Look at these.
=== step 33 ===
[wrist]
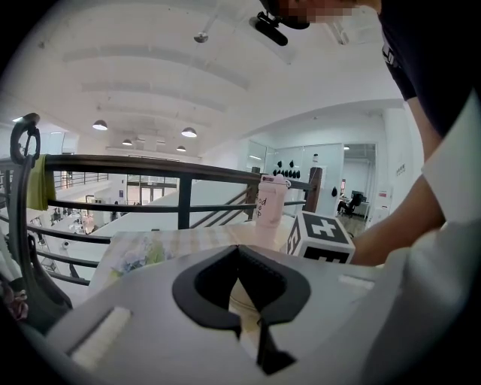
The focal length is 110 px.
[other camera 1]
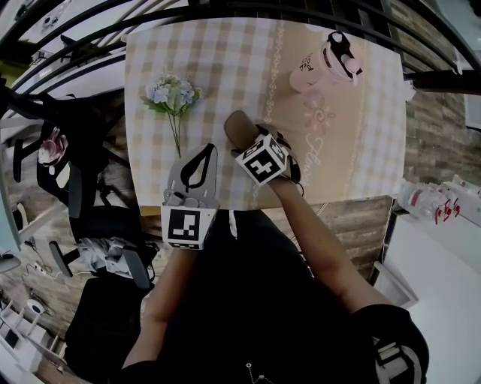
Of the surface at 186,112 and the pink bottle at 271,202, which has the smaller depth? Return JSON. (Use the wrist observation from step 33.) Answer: {"value": "pink bottle at 271,202"}
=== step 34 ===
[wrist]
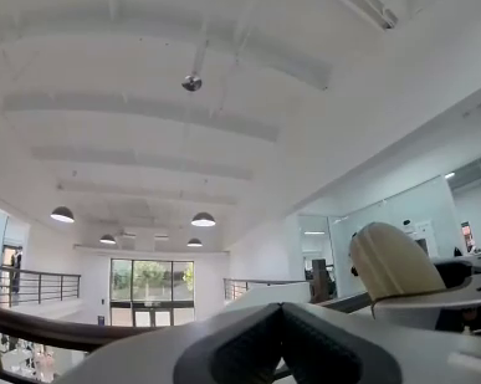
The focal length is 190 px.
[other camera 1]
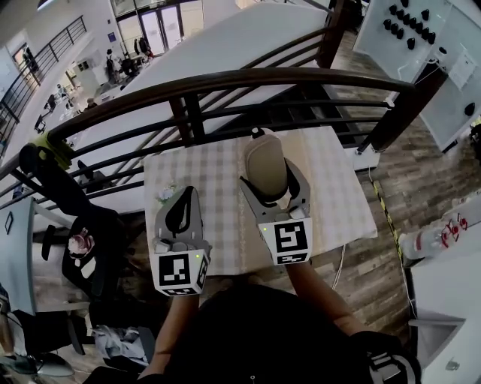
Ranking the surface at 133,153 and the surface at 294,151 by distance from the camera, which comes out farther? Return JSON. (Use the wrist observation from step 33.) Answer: {"value": "surface at 133,153"}
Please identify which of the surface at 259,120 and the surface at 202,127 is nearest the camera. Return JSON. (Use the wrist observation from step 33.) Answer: {"value": "surface at 259,120"}
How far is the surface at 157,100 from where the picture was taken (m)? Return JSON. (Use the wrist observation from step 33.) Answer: {"value_m": 2.96}
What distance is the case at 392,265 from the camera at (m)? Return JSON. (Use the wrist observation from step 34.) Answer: {"value_m": 0.12}
